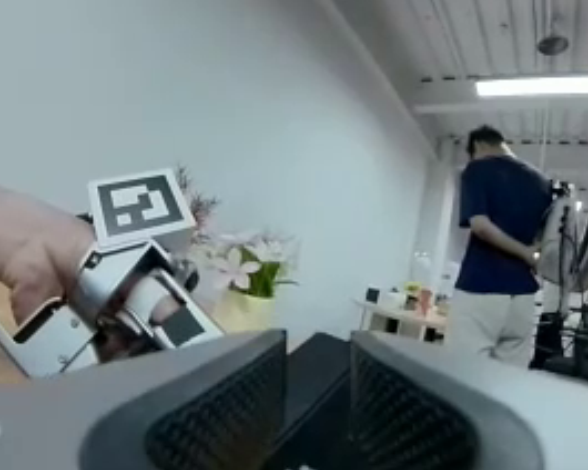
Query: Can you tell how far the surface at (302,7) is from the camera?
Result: Approximately 70.3 inches.
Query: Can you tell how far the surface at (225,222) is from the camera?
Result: Approximately 67.3 inches.
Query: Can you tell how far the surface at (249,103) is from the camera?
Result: Approximately 65.3 inches.
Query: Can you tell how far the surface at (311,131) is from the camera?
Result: Approximately 82.5 inches.
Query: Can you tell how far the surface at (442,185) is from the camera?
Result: Approximately 156.2 inches.
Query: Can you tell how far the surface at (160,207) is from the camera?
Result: Approximately 9.2 inches.
